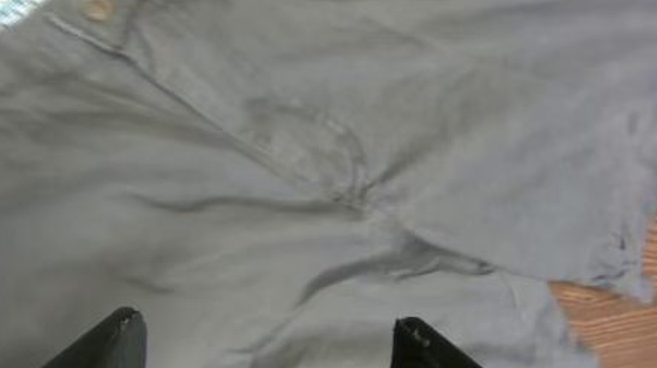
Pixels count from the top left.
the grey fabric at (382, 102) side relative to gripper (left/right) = right
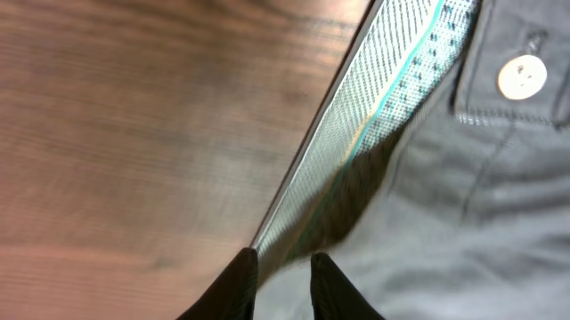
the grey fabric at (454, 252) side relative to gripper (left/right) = right
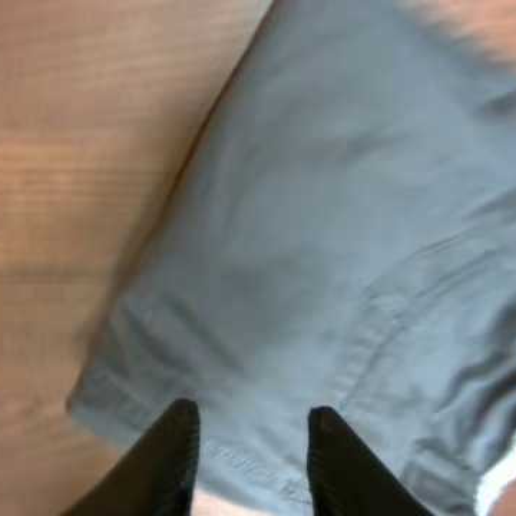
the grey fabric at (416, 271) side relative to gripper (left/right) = right
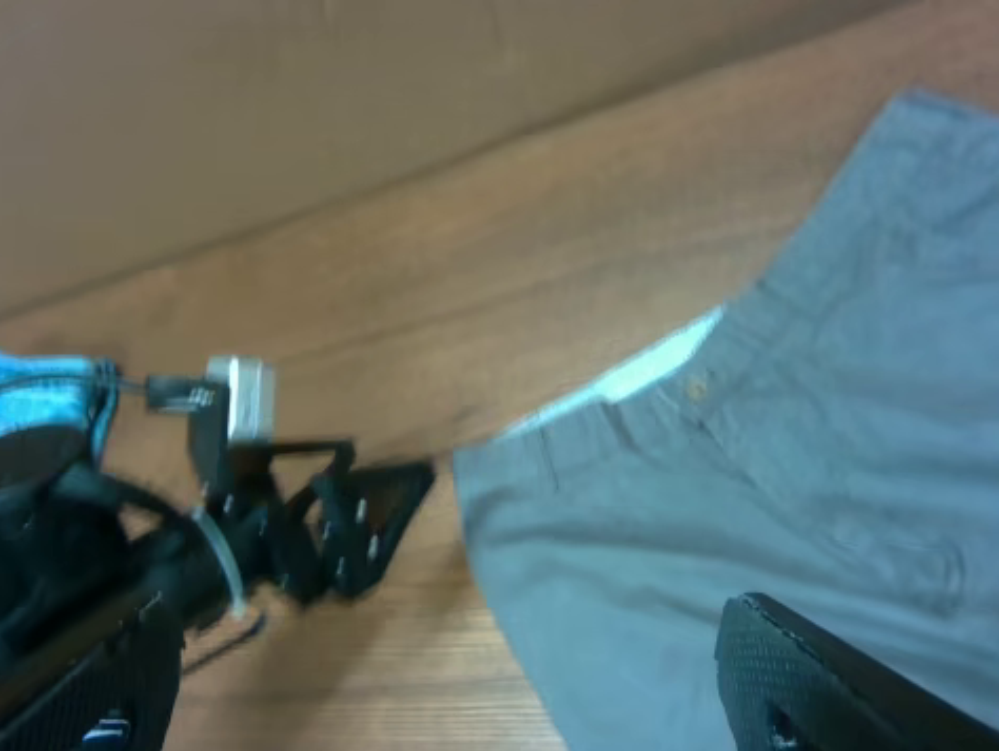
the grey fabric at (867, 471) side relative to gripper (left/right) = right
